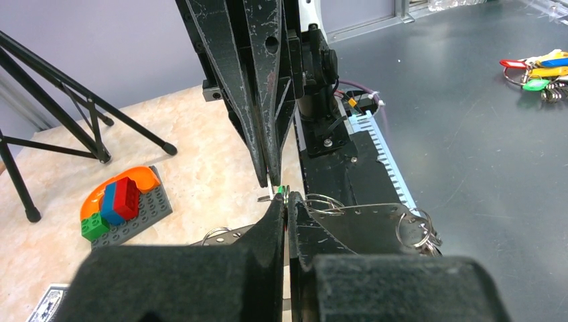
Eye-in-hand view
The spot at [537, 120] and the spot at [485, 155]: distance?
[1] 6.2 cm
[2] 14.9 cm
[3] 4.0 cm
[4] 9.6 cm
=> [4]
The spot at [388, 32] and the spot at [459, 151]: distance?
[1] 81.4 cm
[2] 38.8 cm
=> [2]
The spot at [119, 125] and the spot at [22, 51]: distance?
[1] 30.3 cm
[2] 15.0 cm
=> [1]
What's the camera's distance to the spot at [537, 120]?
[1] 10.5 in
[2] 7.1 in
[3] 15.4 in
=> [3]
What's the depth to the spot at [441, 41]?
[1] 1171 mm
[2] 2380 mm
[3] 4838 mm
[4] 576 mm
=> [4]
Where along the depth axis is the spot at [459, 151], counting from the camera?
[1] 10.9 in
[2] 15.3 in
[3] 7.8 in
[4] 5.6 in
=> [2]
